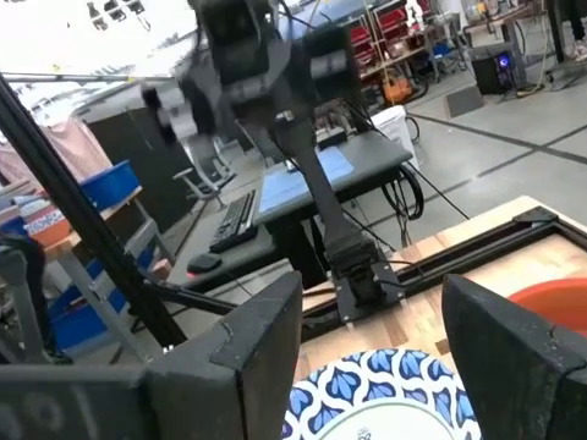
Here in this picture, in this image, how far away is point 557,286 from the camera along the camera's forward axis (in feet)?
0.880

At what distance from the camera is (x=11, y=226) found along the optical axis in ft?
7.228

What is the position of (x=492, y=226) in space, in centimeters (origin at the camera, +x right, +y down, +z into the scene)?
(40.7, 1.4, 77.2)

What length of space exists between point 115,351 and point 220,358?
9.667ft

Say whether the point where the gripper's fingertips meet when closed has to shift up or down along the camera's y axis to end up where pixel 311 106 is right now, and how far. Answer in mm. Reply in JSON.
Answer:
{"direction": "up", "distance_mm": 127}

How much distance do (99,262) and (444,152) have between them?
11.617ft

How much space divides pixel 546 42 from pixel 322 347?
4755 mm

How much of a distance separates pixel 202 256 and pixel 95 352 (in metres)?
1.986

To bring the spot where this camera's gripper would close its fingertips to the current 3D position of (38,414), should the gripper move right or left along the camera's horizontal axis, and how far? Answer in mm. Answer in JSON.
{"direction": "left", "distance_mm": 46}

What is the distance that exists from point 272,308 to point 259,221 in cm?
96.7

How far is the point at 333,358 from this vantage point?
665 mm

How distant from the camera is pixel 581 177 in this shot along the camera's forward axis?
224.5cm

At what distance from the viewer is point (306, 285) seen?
1.076 m

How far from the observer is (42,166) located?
0.591 meters

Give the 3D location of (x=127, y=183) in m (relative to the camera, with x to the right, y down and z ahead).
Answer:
(-1.115, -0.245, 2.838)

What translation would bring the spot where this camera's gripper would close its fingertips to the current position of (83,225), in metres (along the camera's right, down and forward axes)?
(-0.327, -0.011, 0.508)

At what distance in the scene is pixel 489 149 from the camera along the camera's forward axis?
3228 mm

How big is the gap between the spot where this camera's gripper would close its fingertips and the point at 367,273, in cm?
63.4

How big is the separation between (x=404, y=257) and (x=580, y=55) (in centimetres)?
431.2

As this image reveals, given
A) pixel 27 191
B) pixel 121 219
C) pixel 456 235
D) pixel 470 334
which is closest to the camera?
pixel 470 334

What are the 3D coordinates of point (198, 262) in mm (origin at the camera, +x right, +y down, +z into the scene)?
(-250, 114, 1099)

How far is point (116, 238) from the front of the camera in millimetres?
647

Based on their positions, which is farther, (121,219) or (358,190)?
(121,219)

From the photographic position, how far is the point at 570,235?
63.5 centimetres

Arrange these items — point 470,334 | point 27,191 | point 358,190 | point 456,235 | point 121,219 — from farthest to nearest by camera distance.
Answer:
1. point 121,219
2. point 27,191
3. point 358,190
4. point 456,235
5. point 470,334

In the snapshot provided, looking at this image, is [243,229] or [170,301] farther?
[243,229]
